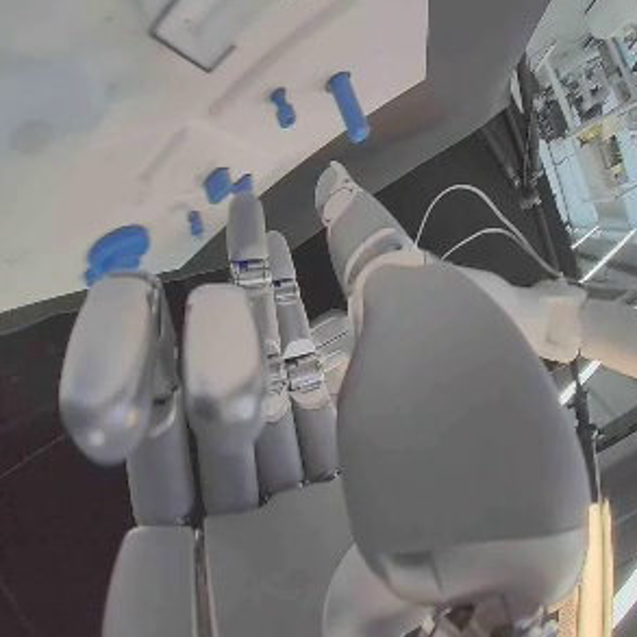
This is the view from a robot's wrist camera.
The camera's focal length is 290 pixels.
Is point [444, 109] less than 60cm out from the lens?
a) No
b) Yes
b)

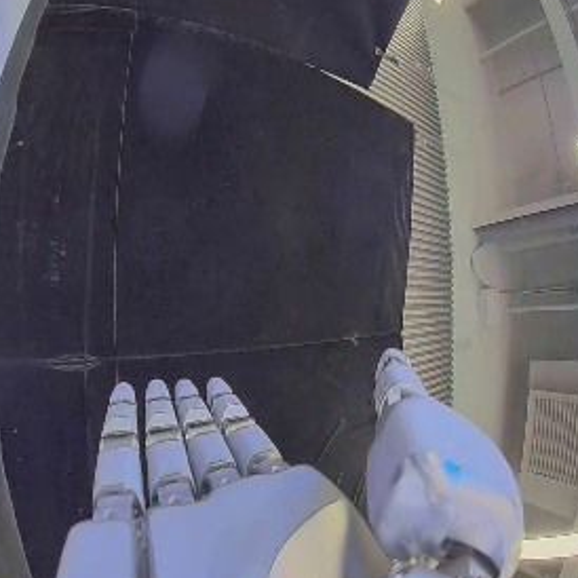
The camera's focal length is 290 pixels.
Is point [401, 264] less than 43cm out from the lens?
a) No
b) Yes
a)

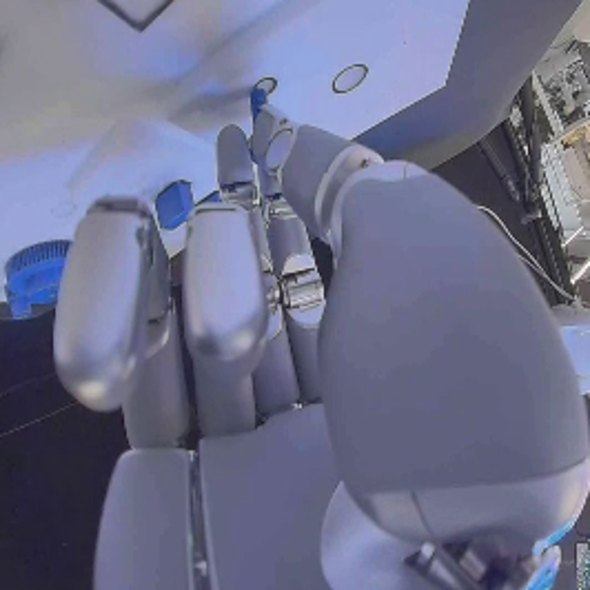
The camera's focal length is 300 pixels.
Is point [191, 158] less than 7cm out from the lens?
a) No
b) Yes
a)

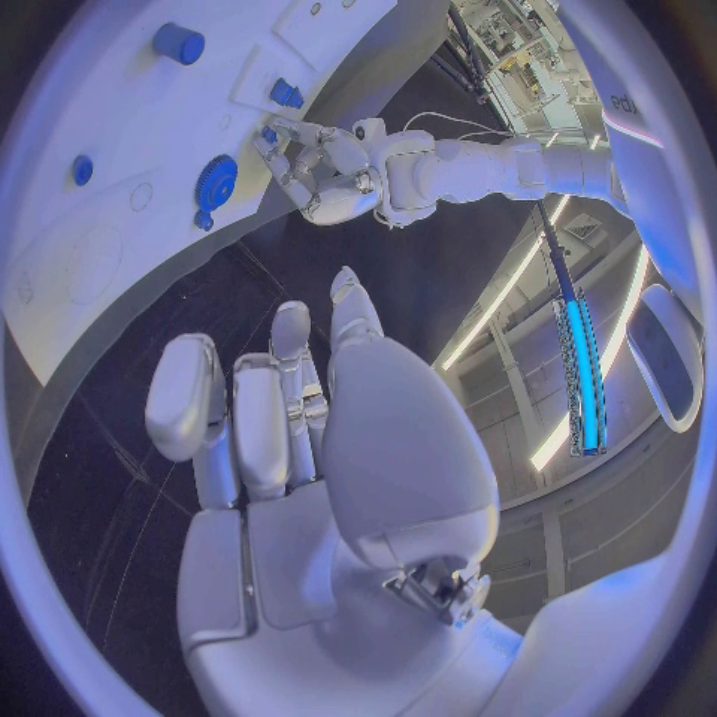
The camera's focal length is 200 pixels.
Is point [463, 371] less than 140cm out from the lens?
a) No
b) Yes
a)

